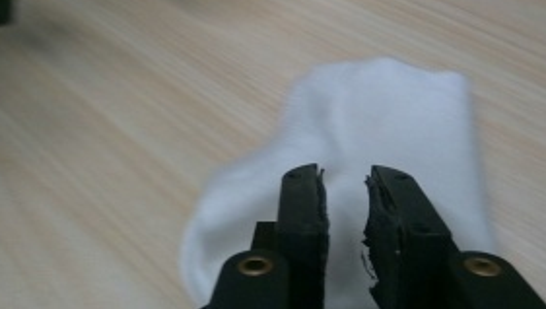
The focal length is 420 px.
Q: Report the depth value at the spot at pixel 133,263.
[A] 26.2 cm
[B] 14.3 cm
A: B
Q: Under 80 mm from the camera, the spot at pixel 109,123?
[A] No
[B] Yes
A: A
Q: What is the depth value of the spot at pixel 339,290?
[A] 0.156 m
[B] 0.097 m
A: B
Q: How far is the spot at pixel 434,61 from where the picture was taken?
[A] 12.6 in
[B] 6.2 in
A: B
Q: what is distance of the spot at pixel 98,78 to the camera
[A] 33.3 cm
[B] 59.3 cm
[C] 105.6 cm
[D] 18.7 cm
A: D
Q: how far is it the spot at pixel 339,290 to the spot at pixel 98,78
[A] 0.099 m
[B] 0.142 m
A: B
